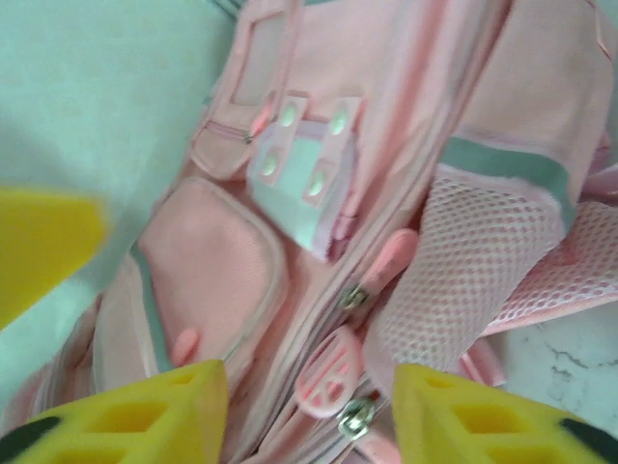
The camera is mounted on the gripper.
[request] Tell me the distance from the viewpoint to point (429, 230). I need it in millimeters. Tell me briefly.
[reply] Point (429, 230) sits 139 mm from the camera.
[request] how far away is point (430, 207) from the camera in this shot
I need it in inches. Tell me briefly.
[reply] The distance between the lens and point (430, 207) is 5.6 in.
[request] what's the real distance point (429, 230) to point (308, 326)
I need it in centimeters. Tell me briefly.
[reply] Point (429, 230) and point (308, 326) are 6.6 cm apart.
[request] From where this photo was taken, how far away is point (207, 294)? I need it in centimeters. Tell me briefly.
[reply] The distance between the lens and point (207, 294) is 23.0 cm.
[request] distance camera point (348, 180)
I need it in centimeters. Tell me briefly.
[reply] In this image, the depth of point (348, 180) is roughly 17.7 cm.
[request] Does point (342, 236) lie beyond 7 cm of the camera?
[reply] Yes.
